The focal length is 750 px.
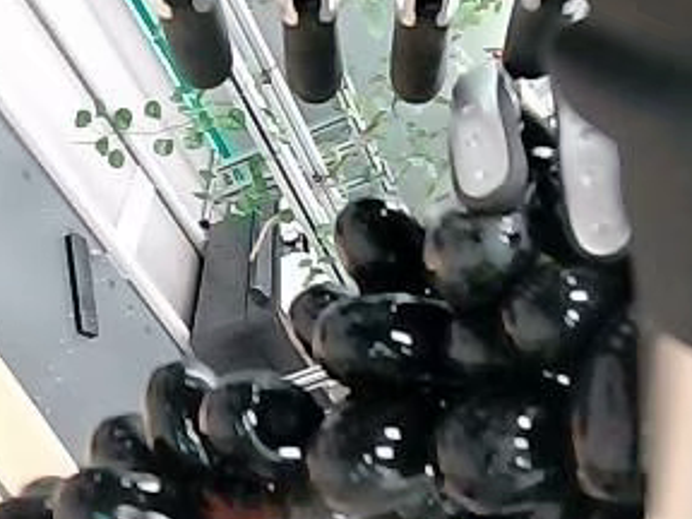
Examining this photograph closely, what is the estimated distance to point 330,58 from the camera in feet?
0.569

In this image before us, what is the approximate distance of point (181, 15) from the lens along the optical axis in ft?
0.503

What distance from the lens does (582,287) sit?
0.125m

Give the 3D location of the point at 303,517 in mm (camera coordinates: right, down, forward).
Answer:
(-9, 53, 151)

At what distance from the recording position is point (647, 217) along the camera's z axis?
0.197ft

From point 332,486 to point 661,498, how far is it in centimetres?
7.1

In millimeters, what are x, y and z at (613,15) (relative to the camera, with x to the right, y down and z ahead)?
(19, -18, 55)

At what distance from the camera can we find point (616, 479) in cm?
10.8

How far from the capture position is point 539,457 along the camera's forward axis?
123 mm

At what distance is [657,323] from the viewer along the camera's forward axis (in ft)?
0.214

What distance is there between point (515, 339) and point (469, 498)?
2.9cm

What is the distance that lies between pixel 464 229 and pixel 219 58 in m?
0.064

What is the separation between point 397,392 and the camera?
0.467 ft

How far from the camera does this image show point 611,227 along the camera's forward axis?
0.414 feet

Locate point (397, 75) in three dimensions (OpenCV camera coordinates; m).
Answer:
(0.012, -0.040, 0.170)
